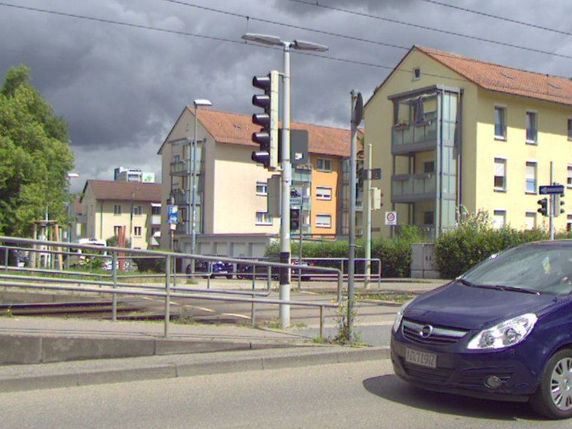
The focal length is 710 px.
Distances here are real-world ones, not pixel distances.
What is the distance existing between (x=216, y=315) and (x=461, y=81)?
2909cm

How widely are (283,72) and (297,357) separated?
4577 millimetres

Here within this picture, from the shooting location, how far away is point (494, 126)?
38.3 m

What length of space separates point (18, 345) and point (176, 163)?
5804 cm

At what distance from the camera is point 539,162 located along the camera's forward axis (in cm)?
3993

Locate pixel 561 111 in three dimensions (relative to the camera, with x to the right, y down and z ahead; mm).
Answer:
(15437, -5592, 41151)

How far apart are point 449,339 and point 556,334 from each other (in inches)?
38.2

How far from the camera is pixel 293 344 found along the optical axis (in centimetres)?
835

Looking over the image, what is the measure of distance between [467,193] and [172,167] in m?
33.9

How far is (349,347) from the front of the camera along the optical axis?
831 cm

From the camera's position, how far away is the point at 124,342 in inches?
292

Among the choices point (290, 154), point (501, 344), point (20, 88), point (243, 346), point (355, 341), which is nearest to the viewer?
point (501, 344)

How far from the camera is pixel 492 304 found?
665 centimetres

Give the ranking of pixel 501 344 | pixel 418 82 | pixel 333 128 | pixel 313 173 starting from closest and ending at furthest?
pixel 501 344 < pixel 418 82 < pixel 313 173 < pixel 333 128

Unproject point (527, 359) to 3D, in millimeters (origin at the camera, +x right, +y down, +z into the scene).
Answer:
(2073, 1201, 6237)

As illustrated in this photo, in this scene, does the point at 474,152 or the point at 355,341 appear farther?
the point at 474,152

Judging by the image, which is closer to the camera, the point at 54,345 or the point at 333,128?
the point at 54,345

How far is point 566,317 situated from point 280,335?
3624 millimetres

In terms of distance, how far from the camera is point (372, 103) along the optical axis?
142 ft

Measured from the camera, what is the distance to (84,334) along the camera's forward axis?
23.9 ft

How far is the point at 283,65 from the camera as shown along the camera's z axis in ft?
35.2

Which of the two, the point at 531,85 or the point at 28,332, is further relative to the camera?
the point at 531,85

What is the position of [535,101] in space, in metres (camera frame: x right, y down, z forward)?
(13.58, -5.91, 39.88)
